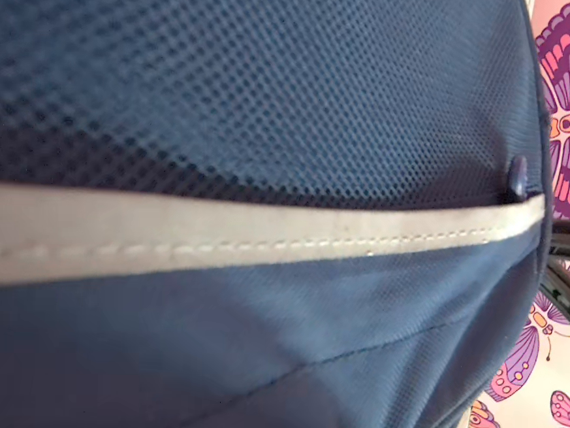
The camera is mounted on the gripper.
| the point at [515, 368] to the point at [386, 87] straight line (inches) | 30 |
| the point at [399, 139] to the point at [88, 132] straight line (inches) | 2 |
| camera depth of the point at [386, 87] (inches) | 3 |
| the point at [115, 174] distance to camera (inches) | 2 |
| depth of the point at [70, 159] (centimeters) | 5 |
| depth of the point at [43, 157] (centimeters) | 5 |
